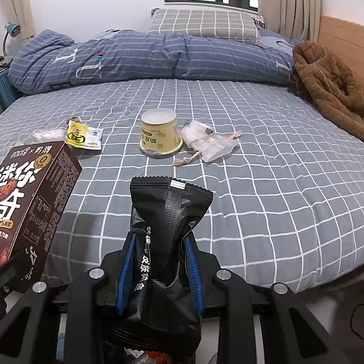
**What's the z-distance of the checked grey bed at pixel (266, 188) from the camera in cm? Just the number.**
29.4

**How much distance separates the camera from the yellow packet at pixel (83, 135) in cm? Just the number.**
38.5

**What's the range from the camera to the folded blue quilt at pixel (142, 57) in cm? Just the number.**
68.6

